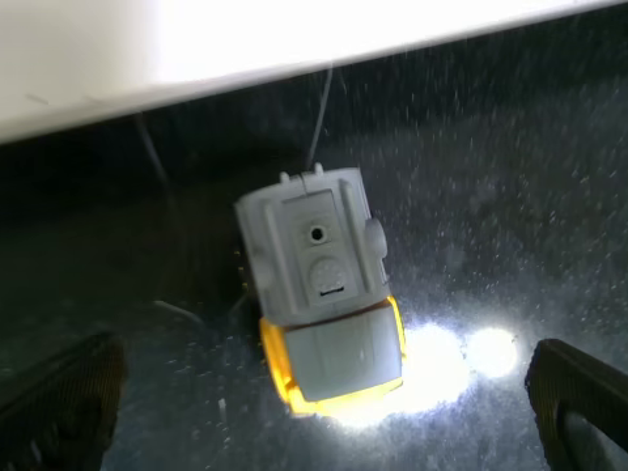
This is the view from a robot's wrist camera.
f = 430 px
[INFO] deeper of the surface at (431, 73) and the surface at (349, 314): The surface at (431, 73)
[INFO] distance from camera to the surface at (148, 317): 200 mm
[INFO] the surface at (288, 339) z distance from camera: 143 mm
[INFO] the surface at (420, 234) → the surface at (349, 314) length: 91 mm
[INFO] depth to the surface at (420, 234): 218 mm
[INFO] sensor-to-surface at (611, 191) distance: 231 mm
